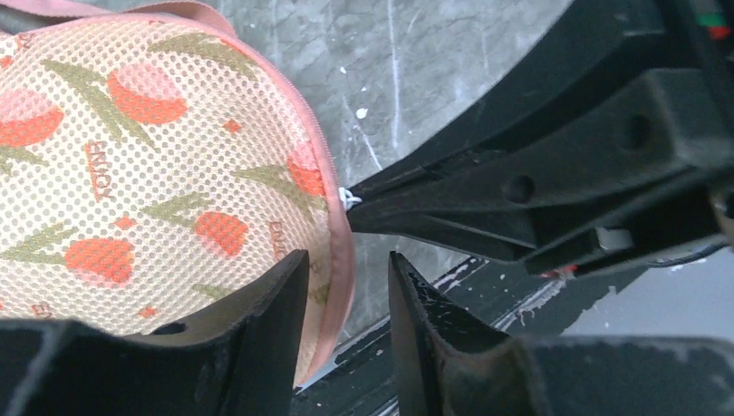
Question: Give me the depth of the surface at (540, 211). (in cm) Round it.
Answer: Its depth is about 14 cm.

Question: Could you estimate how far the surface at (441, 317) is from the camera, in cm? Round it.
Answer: The depth is 8 cm.

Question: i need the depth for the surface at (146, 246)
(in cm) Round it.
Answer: I'd estimate 15 cm.

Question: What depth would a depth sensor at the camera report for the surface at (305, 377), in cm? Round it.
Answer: The surface at (305, 377) sits about 16 cm away.

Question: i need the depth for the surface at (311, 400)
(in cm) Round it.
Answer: About 26 cm.

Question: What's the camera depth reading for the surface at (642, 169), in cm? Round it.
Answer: 8 cm.

